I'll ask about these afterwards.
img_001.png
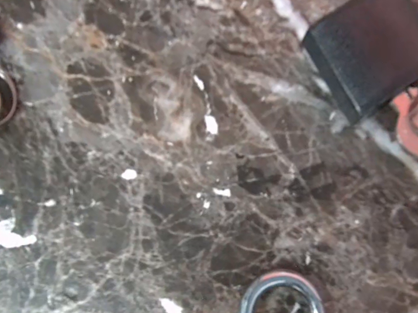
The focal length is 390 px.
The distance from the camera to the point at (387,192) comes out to 11.9 cm.
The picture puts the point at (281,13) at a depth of 13.3 cm.
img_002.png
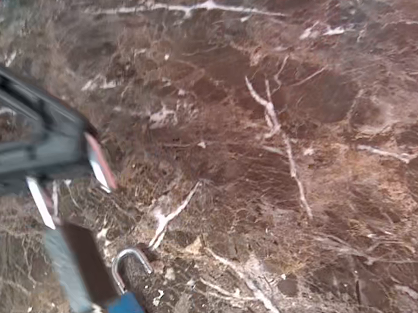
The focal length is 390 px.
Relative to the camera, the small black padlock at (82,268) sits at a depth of 12.2 cm.
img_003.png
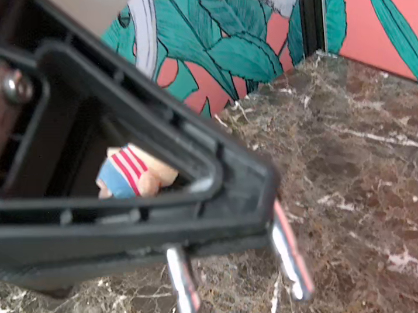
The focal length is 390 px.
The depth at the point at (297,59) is 81.6 cm.
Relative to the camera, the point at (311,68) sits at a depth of 71.3 cm.
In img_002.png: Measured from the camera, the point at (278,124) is 37.3 cm away.
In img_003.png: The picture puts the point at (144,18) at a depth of 63.8 cm.
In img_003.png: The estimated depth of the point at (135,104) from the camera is 10.2 cm.
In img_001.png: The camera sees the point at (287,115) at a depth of 12.6 cm.
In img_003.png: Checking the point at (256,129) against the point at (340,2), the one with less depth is the point at (256,129).
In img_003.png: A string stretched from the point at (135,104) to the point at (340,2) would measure 69.5 cm.
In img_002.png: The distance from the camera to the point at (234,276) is 29.5 cm.
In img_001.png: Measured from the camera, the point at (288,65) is 12.9 cm away.
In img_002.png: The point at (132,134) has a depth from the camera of 41.9 cm.
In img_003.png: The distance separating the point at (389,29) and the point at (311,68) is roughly 12.9 cm.
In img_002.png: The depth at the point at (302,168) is 33.7 cm.
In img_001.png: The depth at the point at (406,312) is 11.1 cm.
